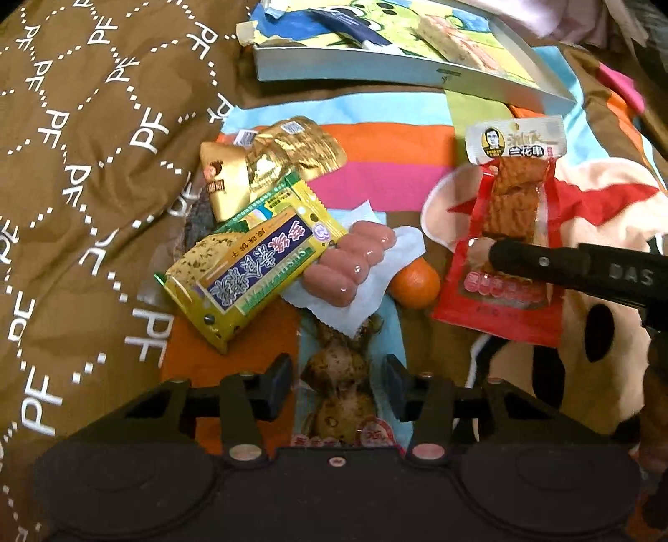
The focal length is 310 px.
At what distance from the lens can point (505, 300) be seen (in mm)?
150

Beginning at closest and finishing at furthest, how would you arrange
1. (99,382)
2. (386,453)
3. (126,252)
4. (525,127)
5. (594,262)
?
(386,453)
(594,262)
(99,382)
(126,252)
(525,127)

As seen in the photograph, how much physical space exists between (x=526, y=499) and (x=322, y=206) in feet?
0.593

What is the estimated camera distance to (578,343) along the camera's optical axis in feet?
0.594

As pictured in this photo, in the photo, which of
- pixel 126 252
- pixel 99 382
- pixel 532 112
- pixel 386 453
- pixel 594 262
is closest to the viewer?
pixel 386 453

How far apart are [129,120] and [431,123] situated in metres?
0.240

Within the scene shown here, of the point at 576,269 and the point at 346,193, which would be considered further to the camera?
the point at 346,193

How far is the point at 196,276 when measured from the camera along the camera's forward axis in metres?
0.148

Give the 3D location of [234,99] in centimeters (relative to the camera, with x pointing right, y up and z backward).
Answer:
(-9.3, 16.9, -23.2)

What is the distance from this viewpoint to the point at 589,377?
0.163 m

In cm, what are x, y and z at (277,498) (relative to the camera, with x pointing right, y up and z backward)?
(-1.1, -3.8, -4.7)

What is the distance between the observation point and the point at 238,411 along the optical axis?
76 mm

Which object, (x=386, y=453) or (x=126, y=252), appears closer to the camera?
(x=386, y=453)

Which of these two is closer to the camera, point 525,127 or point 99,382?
point 99,382

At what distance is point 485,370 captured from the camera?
173 mm

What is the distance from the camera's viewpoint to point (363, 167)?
8.60 inches

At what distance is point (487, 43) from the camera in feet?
1.003

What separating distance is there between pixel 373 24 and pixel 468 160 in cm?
22.0

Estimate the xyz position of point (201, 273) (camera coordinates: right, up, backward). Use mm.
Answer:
(-70, 7, -149)

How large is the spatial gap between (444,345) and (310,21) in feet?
1.194

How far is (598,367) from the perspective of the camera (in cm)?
16.3

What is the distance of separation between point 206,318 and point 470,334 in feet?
0.504

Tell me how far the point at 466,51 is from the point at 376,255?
0.824ft
